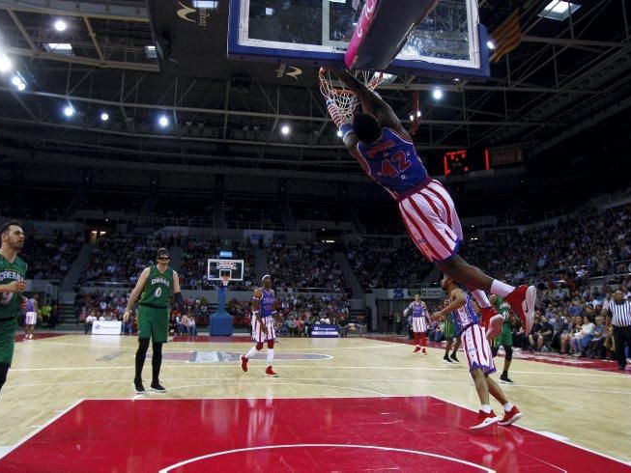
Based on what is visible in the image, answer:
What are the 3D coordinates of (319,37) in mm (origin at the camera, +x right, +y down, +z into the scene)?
(49, -2418, 5938)

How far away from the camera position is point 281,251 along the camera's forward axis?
113 ft

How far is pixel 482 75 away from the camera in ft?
20.7

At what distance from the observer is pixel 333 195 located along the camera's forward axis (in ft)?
130

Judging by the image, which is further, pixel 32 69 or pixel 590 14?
pixel 32 69

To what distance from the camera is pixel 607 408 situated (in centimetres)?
629

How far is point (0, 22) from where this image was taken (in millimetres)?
19009

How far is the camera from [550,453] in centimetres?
407

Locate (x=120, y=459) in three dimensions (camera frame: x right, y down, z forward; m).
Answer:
(-1.51, 1.73, 3.84)

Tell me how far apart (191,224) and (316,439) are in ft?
107

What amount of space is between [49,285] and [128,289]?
442cm

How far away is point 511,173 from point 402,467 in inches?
1312

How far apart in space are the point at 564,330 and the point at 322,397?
1241 cm

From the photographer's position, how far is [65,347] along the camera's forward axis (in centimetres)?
1522

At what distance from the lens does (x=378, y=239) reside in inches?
1479

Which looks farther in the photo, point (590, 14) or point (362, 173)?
point (362, 173)

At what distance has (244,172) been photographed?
35670 mm

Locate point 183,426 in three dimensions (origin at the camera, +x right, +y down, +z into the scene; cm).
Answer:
(-134, 192, 500)

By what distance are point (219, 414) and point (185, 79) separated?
867 inches

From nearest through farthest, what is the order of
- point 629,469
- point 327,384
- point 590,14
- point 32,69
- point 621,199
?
point 629,469 → point 327,384 → point 590,14 → point 32,69 → point 621,199

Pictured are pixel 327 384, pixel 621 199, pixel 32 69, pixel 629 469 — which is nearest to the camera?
pixel 629 469

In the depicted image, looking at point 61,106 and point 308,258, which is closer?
point 61,106

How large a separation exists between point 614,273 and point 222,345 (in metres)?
15.8
